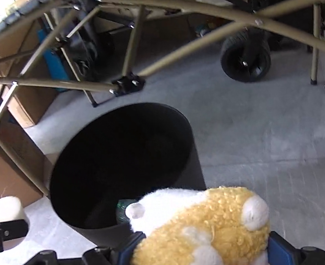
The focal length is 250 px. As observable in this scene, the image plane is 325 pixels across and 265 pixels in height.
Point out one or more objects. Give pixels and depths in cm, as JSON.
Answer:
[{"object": "yellow-and-white plush toy", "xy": [202, 247], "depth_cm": 9.7}]

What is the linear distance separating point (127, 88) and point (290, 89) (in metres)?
0.59

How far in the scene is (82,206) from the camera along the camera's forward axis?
0.39m

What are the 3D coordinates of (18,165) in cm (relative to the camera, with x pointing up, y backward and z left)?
(-7.0, -61.2, 39.9)

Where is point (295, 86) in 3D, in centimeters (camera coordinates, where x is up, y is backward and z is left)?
(16.7, -75.0, -43.0)

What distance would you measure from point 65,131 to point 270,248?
3.161 ft

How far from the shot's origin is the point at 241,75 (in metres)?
0.81

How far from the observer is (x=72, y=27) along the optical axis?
32.86 inches

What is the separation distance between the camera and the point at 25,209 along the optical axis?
2.392 ft

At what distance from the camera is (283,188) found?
0.51 metres

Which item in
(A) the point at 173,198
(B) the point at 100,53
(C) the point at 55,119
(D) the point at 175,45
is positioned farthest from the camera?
(D) the point at 175,45

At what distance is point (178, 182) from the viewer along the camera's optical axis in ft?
0.87

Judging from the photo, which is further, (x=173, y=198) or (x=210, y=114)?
(x=210, y=114)

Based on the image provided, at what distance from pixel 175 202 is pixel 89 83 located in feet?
1.00

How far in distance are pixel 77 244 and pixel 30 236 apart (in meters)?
0.20

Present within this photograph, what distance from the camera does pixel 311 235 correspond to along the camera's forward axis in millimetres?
410

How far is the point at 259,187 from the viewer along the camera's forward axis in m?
0.53

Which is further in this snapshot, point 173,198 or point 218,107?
point 218,107
